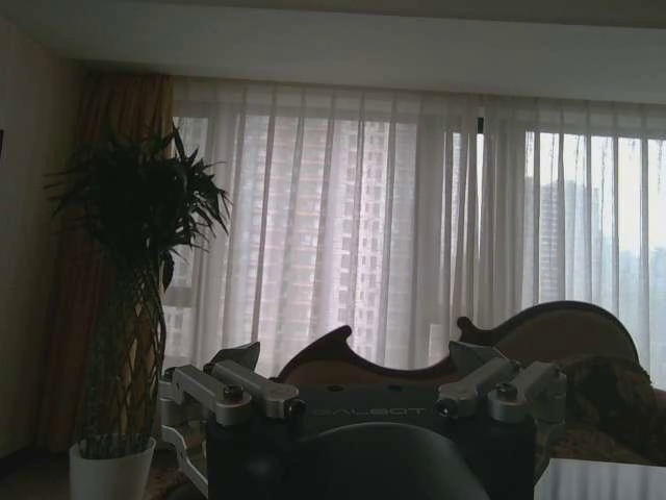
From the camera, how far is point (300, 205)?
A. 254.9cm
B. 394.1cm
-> A. 254.9cm
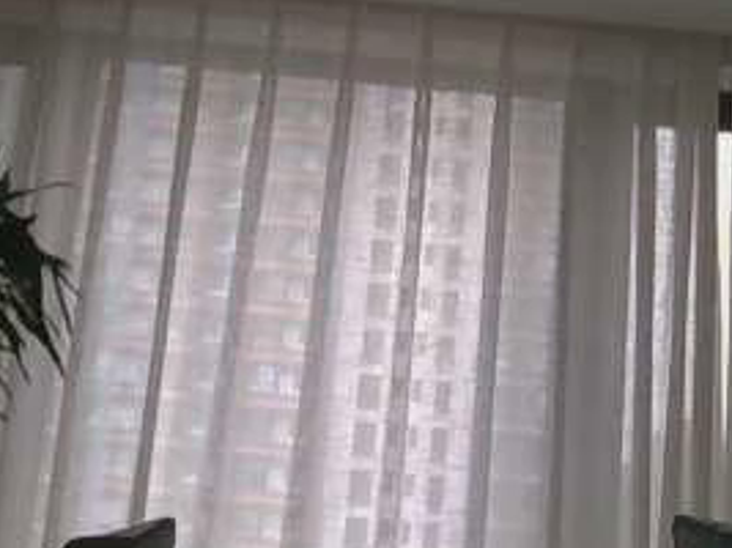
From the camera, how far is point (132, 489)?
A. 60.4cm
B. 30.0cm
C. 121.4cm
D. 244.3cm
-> D. 244.3cm
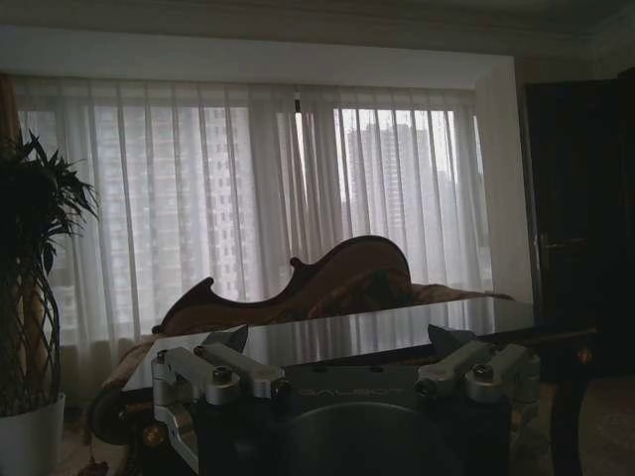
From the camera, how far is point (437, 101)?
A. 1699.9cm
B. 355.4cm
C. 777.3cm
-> B. 355.4cm
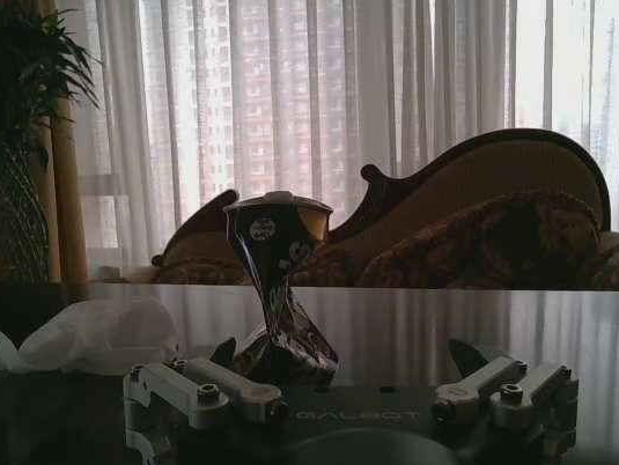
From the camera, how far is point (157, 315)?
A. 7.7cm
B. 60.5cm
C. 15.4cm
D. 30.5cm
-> D. 30.5cm
